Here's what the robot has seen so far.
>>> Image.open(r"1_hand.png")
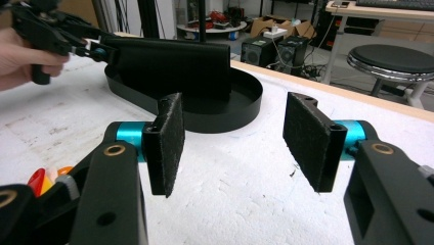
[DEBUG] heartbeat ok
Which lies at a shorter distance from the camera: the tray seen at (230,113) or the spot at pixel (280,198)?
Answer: the spot at pixel (280,198)
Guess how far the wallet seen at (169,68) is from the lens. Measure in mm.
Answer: 344 millimeters
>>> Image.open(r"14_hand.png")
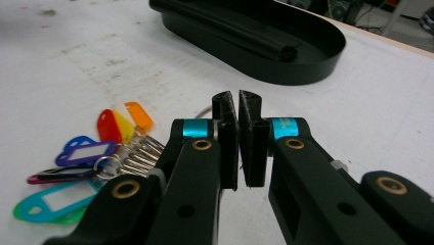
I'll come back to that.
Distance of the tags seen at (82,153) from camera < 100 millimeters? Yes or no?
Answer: no
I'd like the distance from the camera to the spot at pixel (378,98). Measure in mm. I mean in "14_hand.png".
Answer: 245 millimeters
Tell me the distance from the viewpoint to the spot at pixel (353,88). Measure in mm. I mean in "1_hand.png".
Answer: 1748 millimeters
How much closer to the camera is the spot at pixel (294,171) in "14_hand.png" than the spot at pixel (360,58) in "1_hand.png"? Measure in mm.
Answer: 812 millimeters
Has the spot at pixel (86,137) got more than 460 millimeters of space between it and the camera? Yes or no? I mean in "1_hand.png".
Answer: no
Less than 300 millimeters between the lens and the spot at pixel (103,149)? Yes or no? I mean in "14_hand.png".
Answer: yes
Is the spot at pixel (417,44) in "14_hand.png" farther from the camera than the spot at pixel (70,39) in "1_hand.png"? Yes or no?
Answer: yes
